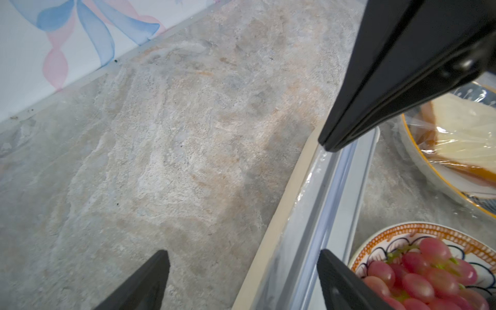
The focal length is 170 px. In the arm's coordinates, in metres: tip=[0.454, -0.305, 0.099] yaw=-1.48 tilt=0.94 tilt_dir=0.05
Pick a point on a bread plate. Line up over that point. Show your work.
Bread plate: pixel (427, 171)
Going straight down, the gripper lands at: (240, 254)
Error right in the picture ~ 0.210 m
Error up in the picture ~ 0.076 m
Picture right, in the arm's axes = (cos(yaw), sin(yaw)) = (cos(-1.48), sin(-1.48)) = (0.091, -0.996)
Picture up, in the arm's axes = (-sin(yaw), cos(yaw)) = (0.996, 0.091)
Move = error right * picture right + error up * picture up = 0.210 * (0.091, -0.996) + 0.076 * (0.996, 0.091) = (0.095, -0.202) m
Goal = tip + move = (0.454, -0.305) + (0.095, -0.202) = (0.549, -0.507) m
Length of the move = sqrt(0.095**2 + (-0.202)**2) = 0.223 m
Lined up to begin with (within 0.02 m)? 0.223 >= 0.02, so no
